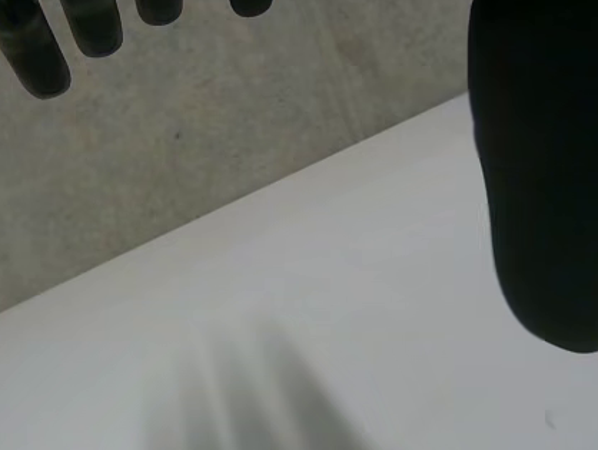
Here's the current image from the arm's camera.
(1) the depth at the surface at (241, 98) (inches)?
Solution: 26.3 inches
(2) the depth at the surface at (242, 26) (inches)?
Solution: 25.5 inches
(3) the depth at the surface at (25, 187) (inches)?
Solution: 24.6 inches
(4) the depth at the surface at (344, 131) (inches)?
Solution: 28.0 inches
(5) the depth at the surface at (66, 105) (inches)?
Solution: 24.3 inches
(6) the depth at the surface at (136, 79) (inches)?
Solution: 24.8 inches
